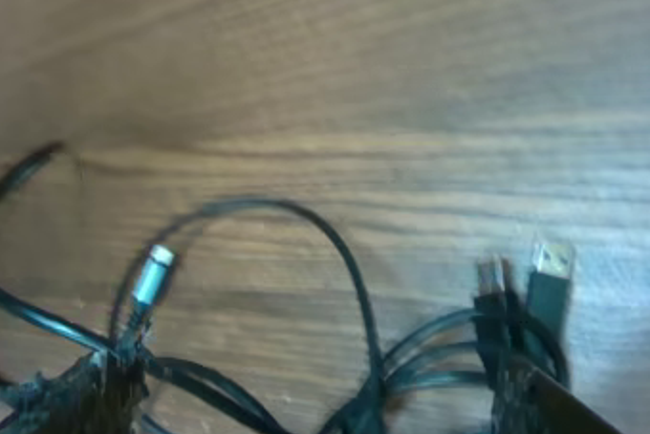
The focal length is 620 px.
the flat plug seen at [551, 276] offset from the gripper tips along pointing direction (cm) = 12
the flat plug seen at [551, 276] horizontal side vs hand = right
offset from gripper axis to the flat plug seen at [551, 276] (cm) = right by 9, down by 6
